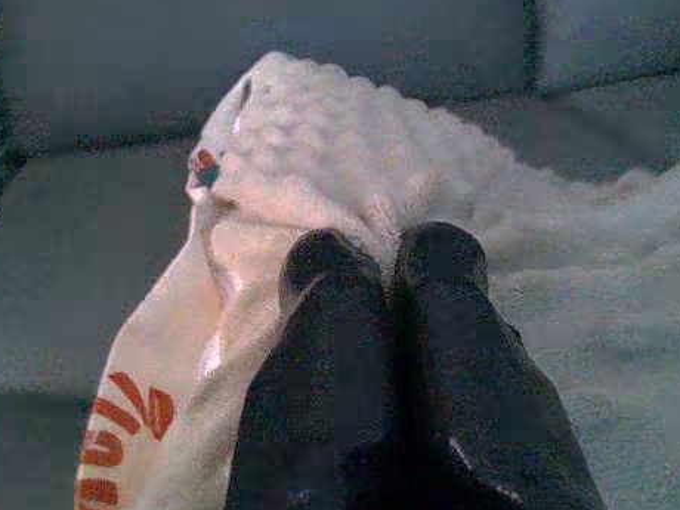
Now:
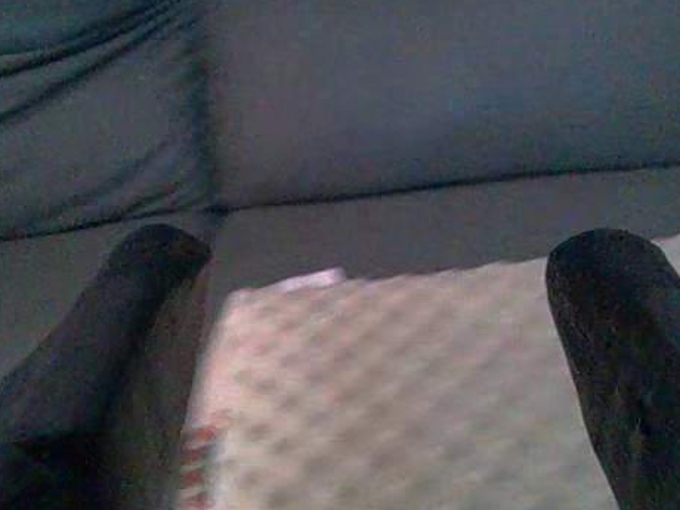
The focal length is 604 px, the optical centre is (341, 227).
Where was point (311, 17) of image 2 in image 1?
out of view
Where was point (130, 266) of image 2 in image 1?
on the gripper
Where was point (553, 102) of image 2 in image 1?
[354, 39]
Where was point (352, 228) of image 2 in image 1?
[154, 171]
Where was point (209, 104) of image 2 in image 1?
out of view
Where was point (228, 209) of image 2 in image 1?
[23, 156]
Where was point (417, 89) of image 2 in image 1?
[217, 25]
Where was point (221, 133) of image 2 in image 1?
[7, 73]
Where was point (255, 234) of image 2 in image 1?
[49, 181]
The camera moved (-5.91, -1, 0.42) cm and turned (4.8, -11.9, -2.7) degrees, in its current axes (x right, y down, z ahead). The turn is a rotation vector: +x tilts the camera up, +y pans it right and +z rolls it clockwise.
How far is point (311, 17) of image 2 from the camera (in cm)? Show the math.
Same point in image 1: out of view, so can't triangulate
Estimated depth ≈ 57.3 cm
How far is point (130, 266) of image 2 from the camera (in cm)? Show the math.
Same point in image 1: it moves with the camera, so can't triangulate
Estimated depth ≈ 8.4 cm
